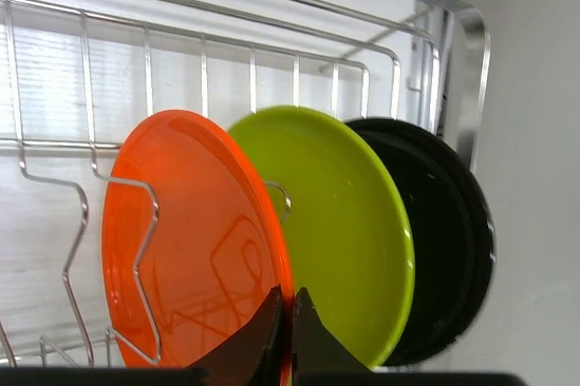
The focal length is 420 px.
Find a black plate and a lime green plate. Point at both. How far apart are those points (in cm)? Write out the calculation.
Black plate: at (447, 208), depth ≈ 21.5 cm
Lime green plate: at (345, 227), depth ≈ 19.8 cm
Difference across the image ≈ 5.5 cm
Depth difference = 21.5 − 19.8 = 1.7 cm
Distance = √(difference across the image² + depth difference²) = √(5.5² + 1.7²) = 5.8 cm
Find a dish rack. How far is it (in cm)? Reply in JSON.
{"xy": [69, 71], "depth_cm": 21.7}
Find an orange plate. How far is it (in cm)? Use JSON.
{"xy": [217, 255], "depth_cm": 17.8}
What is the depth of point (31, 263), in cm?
22.7
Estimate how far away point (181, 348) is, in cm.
20.3
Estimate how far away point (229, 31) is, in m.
0.255
